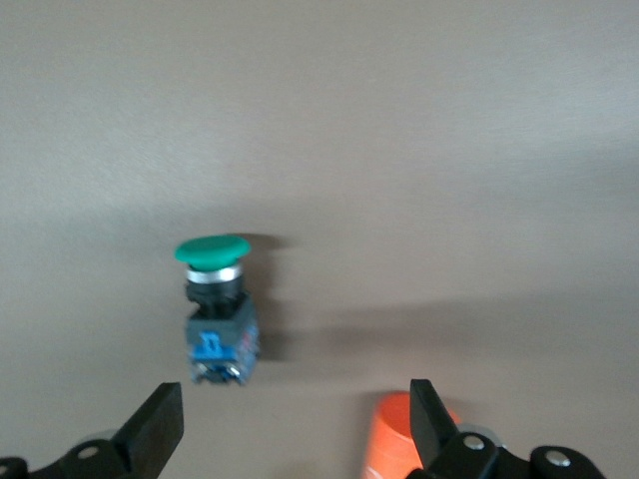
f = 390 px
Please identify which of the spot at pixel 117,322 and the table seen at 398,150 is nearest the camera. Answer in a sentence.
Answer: In this photo, of the spot at pixel 117,322 and the table seen at 398,150, the one closer to the camera is the table seen at 398,150.
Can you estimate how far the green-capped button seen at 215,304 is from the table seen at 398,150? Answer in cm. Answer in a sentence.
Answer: The straight-line distance between the table seen at 398,150 and the green-capped button seen at 215,304 is 12.7 centimetres.
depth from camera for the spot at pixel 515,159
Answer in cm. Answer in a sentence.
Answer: The camera depth at the spot at pixel 515,159 is 20.2 centimetres.
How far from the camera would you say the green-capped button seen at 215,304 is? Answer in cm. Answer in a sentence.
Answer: The distance between the camera and the green-capped button seen at 215,304 comes out to 20.1 centimetres.
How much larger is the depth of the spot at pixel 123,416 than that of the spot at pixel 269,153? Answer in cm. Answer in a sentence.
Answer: The extra depth of the spot at pixel 123,416 over the spot at pixel 269,153 is 4.2 centimetres.
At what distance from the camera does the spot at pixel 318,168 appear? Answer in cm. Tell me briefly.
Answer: The spot at pixel 318,168 sits 21.4 centimetres from the camera.
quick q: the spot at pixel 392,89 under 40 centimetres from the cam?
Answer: yes
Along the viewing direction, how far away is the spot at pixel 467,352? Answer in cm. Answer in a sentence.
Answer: From where the picture was taken, the spot at pixel 467,352 is about 22.4 centimetres away.
